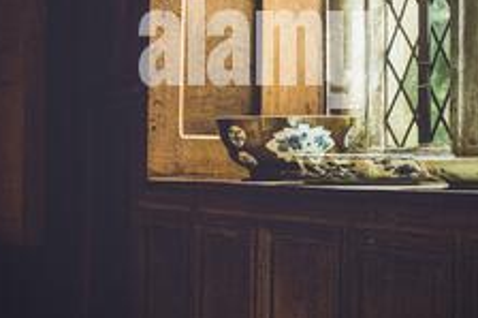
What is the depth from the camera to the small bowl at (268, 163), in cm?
340.2
